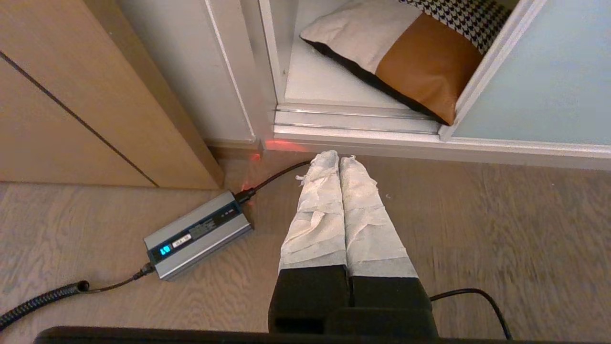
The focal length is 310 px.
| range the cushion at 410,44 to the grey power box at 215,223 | 57.6 cm. |
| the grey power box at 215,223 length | 21.1 cm. |
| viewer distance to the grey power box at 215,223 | 67.3 cm. |
